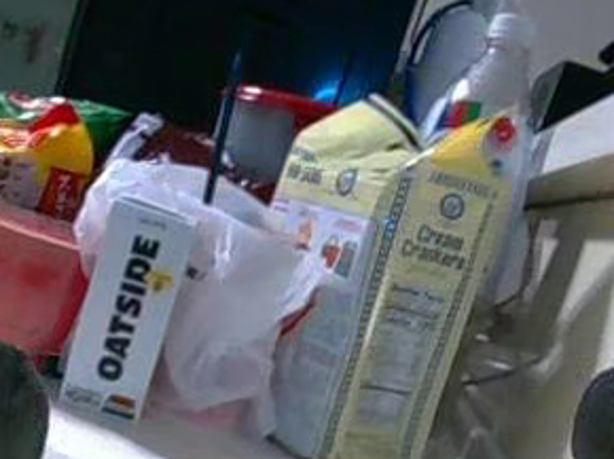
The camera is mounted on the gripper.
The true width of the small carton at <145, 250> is 4.6 cm.
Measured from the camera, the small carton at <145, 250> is 44.0 cm away.
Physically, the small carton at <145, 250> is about 11.4 cm in length.
